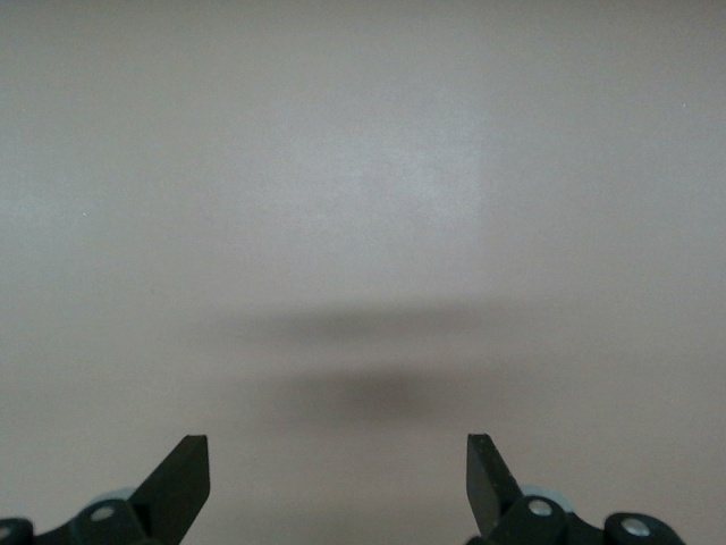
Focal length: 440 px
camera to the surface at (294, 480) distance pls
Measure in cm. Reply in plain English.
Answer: Depth: 43.6 centimetres.
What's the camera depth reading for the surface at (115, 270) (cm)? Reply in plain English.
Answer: It's roughly 42.6 centimetres from the lens.
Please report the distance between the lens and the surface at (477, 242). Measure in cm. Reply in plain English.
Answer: I'd say 41.2 centimetres.
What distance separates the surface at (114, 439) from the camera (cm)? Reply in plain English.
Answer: It's 44.0 centimetres away.
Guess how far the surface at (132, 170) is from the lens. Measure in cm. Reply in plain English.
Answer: Estimated at 41.8 centimetres.
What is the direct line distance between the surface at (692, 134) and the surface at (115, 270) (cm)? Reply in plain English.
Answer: Straight line: 55.7 centimetres.
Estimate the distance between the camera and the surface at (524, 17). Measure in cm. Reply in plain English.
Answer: Close to 39.4 centimetres.
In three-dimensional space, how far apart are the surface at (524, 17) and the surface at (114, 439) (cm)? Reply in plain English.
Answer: The distance is about 56.5 centimetres.
